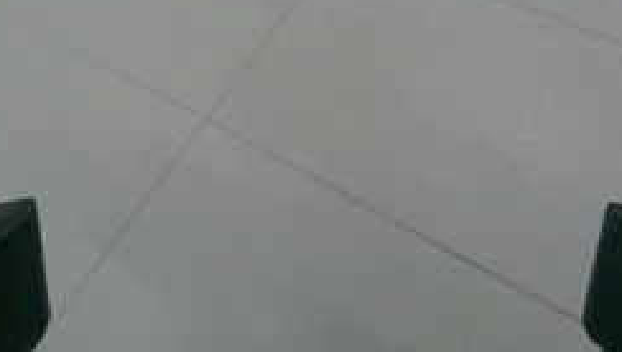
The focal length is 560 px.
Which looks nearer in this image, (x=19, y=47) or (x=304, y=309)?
(x=304, y=309)

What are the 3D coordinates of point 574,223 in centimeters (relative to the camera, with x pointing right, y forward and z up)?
(7.7, 17.0, -1.4)

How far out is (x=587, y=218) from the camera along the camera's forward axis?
171 millimetres

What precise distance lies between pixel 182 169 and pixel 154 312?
0.05 meters

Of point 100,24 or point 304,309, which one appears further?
point 100,24

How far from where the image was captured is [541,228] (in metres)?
0.17

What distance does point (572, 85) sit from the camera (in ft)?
0.62

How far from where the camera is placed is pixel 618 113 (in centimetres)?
18.4

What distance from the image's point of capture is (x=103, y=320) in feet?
0.53

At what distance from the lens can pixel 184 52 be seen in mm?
200

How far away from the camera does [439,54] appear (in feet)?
0.64

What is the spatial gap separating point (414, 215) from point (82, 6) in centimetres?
14.9

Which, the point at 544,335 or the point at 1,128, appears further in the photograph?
the point at 1,128

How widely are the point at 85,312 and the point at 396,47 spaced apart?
5.33 inches

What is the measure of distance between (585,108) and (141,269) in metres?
0.15

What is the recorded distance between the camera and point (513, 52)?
0.640 ft

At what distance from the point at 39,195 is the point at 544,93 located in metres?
0.17

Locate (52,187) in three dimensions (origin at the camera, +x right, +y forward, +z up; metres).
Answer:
(-0.087, 0.180, -0.004)

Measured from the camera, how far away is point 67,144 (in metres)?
0.19

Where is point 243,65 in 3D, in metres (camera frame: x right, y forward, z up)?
(-0.024, 0.197, 0.039)

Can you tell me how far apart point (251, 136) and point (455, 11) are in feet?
0.28
